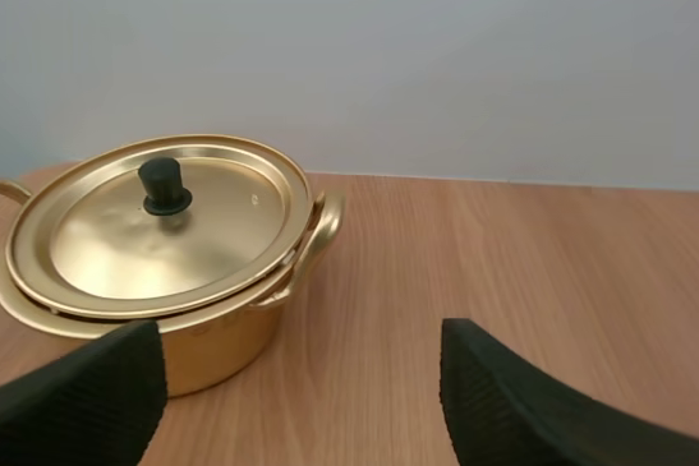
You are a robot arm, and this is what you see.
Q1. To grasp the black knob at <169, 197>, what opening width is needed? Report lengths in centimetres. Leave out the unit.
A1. 2.0

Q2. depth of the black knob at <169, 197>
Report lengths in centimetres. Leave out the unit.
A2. 27.3

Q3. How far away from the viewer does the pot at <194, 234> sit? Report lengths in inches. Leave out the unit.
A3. 10.4

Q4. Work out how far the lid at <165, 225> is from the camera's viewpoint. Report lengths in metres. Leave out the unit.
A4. 0.268

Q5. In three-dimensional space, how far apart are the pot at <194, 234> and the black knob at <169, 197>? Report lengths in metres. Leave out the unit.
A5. 0.028

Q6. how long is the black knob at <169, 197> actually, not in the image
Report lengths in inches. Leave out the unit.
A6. 1.3

